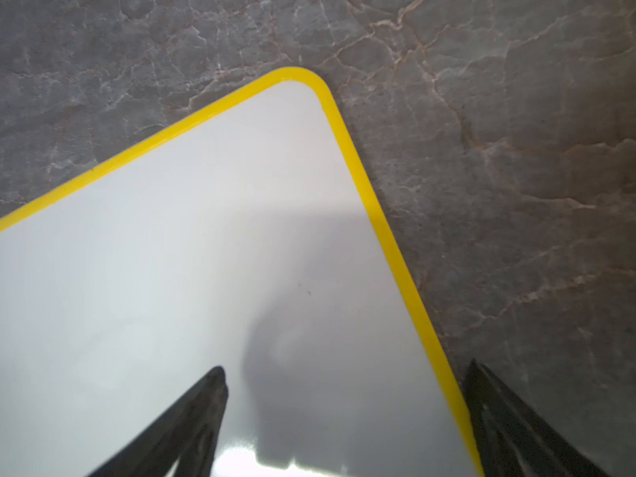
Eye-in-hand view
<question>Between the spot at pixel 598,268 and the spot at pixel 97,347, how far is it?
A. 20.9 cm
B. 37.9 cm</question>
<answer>A.</answer>
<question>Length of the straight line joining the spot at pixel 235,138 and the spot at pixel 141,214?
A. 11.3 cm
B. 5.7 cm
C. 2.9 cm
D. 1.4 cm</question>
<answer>B.</answer>
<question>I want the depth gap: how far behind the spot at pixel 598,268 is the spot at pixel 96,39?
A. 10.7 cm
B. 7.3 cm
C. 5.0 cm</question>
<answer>B.</answer>
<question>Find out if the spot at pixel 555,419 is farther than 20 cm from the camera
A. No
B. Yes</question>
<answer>A.</answer>
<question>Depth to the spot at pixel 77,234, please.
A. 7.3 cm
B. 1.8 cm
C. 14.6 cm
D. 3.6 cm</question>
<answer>C.</answer>
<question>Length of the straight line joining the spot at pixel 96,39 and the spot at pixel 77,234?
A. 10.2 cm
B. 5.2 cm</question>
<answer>A.</answer>
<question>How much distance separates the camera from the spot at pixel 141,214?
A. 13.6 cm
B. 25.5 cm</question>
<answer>A.</answer>
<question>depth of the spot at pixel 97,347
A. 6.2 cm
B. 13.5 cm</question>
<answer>B.</answer>
